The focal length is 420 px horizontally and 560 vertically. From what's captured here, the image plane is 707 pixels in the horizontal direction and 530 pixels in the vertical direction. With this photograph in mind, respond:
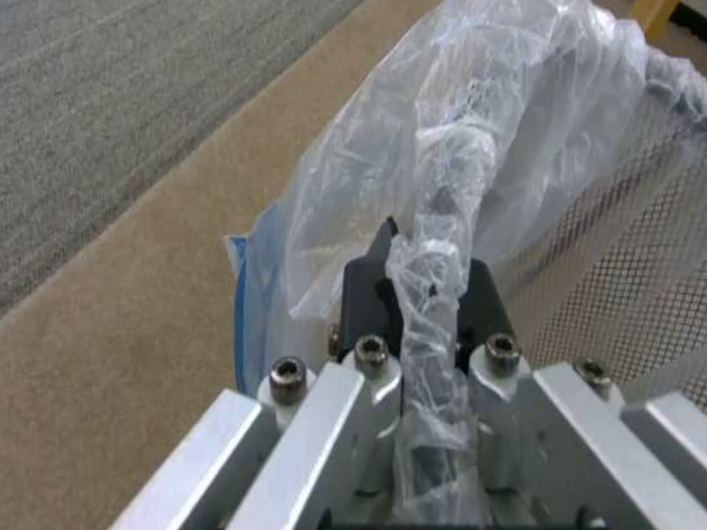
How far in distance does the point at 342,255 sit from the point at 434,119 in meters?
0.049

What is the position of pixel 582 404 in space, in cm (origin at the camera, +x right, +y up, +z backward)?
(4.3, -1.9, -7.5)

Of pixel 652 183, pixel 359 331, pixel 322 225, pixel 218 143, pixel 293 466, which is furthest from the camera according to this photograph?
pixel 218 143

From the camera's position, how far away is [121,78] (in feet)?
2.027

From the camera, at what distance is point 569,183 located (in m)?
0.163

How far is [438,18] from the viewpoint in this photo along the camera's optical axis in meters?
0.147

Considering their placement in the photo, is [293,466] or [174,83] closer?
[293,466]

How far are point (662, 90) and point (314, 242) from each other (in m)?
0.150

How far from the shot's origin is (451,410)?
0.310 ft

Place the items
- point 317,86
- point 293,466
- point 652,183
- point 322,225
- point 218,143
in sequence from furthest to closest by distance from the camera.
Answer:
point 317,86 > point 218,143 > point 652,183 > point 322,225 > point 293,466

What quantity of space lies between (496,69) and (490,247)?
2.17 inches

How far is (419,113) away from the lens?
0.419ft

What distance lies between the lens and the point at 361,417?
8.4cm

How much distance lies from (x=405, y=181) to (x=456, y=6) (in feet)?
0.188

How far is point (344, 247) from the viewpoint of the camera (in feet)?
0.493

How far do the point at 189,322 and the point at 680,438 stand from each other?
0.451 metres

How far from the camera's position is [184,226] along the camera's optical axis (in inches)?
20.08

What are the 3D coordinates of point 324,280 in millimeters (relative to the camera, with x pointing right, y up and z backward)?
(-10, -4, -151)

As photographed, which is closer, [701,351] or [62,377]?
[701,351]

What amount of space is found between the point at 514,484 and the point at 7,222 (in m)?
0.570

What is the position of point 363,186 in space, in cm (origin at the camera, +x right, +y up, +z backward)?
(0.4, 2.1, -14.9)

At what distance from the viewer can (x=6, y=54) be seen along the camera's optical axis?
1.936ft
